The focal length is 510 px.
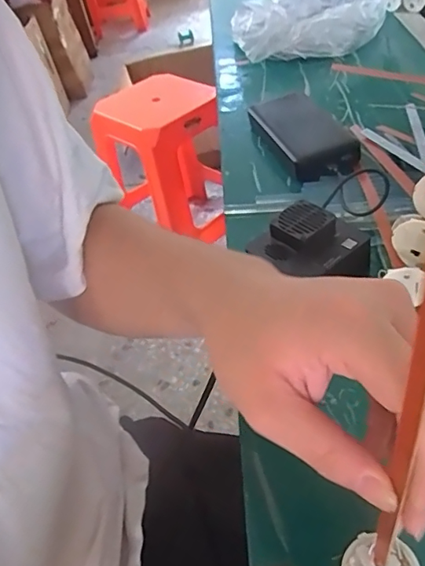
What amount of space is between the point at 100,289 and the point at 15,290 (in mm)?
60

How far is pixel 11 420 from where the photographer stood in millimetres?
298

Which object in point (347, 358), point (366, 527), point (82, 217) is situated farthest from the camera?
point (82, 217)

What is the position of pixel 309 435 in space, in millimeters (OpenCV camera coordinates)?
(38, 59, 192)

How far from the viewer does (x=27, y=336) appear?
295 millimetres

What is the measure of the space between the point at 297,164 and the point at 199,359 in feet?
2.998

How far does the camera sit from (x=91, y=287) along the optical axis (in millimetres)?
347

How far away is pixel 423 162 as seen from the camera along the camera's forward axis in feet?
1.467

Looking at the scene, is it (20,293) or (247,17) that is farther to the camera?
(247,17)

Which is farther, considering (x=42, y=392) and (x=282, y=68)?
(x=282, y=68)

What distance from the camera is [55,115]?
0.320 metres

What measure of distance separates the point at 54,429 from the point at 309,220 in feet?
0.773

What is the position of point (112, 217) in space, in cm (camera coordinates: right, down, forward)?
(-6.9, -4.6, 37.5)

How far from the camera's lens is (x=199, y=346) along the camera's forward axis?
1.373m

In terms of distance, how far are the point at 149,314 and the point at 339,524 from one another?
161 millimetres

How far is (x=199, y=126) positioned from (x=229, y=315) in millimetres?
1235

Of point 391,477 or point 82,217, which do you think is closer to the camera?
point 391,477

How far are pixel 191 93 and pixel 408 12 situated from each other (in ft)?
2.494

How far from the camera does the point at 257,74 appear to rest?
30.09 inches

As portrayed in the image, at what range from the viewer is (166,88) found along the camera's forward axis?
153.0 cm

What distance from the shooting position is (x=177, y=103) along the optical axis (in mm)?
1481

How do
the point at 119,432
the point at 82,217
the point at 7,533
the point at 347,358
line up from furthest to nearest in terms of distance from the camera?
the point at 119,432 → the point at 82,217 → the point at 7,533 → the point at 347,358

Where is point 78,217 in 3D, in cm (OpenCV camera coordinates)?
(-8.3, -4.1, 33.7)
